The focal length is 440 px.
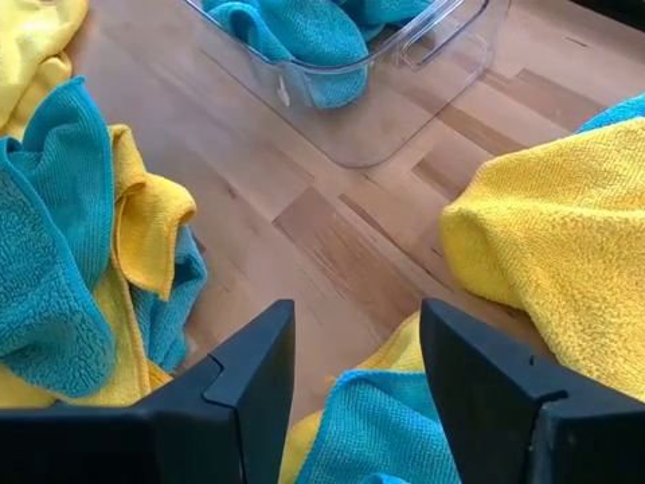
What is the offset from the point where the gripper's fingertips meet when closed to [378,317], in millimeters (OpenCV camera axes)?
(23, 27, 153)

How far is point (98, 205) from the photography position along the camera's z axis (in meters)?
0.251

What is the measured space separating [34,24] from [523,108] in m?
0.449

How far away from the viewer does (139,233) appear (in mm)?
267

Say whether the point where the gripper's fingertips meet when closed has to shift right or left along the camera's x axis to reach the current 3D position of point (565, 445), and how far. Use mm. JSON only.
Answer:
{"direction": "right", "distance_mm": 20}

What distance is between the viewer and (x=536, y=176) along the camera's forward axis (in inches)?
9.77

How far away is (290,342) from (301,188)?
224mm

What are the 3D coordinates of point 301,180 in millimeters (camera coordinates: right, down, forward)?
(-15, -43, 311)

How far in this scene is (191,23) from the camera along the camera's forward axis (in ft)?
1.318

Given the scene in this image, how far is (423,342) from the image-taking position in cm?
10.3

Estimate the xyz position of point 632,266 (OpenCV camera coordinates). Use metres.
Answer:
(0.143, 0.012, 0.200)

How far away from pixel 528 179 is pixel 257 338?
0.724 ft

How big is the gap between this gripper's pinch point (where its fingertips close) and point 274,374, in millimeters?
36

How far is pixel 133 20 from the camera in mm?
420

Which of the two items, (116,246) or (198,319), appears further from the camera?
(198,319)

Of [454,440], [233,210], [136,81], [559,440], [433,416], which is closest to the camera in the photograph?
[559,440]

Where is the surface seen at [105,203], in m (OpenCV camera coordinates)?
(-0.126, -0.022, 0.252)

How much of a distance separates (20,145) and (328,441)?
244 millimetres

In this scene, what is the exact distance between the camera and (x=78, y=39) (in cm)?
42.5

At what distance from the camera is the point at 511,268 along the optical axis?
220mm

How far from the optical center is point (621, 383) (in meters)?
0.187

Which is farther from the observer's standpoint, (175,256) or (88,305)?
(175,256)

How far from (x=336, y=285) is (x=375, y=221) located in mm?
50

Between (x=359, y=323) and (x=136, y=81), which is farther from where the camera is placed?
(x=136, y=81)

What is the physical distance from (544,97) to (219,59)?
259 millimetres

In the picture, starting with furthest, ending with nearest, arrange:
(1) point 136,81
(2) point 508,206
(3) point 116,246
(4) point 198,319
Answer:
(1) point 136,81 > (4) point 198,319 > (3) point 116,246 > (2) point 508,206

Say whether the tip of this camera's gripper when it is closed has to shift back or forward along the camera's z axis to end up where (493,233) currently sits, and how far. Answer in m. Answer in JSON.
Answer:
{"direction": "forward", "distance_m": 0.117}
